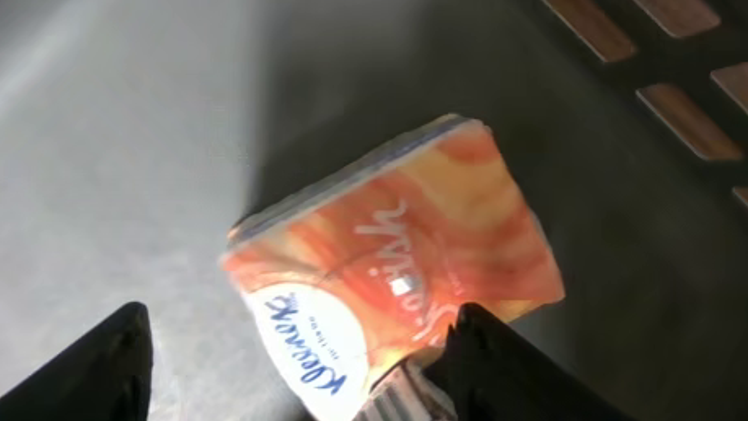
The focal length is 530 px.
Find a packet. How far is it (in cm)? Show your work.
Location: (406, 239)
Endpoints: (263, 339), (522, 199)
Apparent size = √((522 - 263)² + (339 - 199)²) = 294 px
Actual size ≈ 7.0 cm
Distance from the camera = focal length · actual size / apparent size = 530 · 7.0 / 294 = 12.6 cm
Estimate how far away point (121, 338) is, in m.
0.082
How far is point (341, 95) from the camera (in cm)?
15.3
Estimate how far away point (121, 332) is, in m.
0.083
